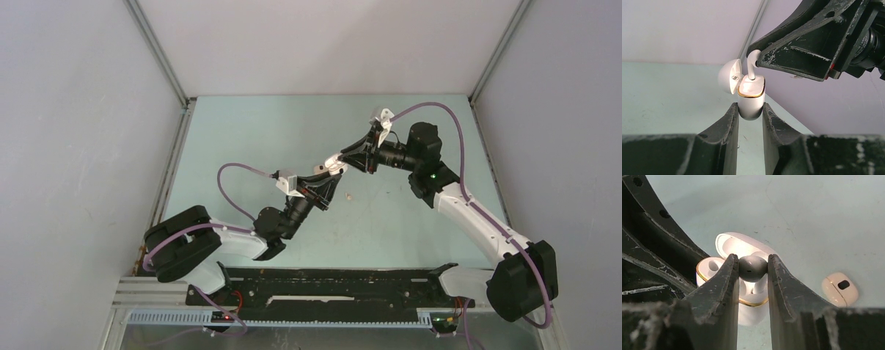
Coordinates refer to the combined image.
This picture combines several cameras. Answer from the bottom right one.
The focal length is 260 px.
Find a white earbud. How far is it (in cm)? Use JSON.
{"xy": [753, 267], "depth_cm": 14.3}
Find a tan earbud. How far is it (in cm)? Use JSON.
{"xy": [840, 289], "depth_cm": 39.4}
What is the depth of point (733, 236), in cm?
17.8
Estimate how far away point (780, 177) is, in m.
0.59
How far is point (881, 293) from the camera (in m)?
0.41
